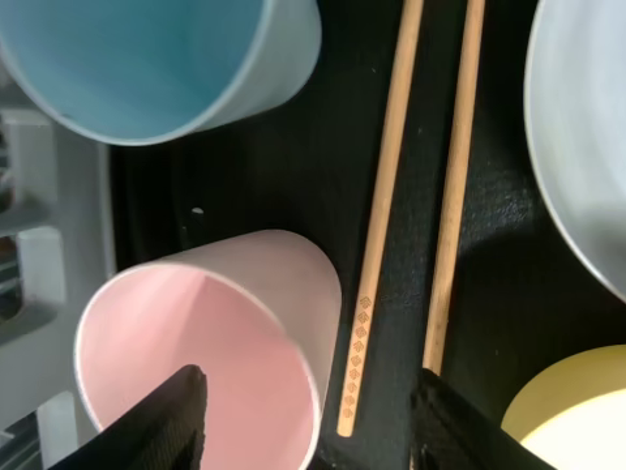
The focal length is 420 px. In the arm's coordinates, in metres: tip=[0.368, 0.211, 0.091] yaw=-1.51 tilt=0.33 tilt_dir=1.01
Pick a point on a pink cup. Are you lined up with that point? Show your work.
Pink cup: pixel (262, 285)
Spot straight below the gripper: (319, 357)
Gap right in the picture ≈ -0.016 m
Gap up in the picture ≈ 0.016 m
Picture right, in the arm's axes = (cos(yaw), sin(yaw)) = (cos(-1.51), sin(-1.51)) = (0.061, -0.998)
Picture up, in the arm's axes = (-sin(yaw), cos(yaw)) = (0.998, 0.061)
Move = gap right · picture right + gap up · picture up = -0.016 · (0.061, -0.998) + 0.016 · (0.998, 0.061) = (0.015, 0.017) m
Target = tip + move = (0.368, 0.211) + (0.015, 0.017) = (0.383, 0.228) m
Length of the move = √(0.015² + 0.017²) = 0.023 m
Lined up (within 0.02 m)? 0.023 ≥ 0.02, so no
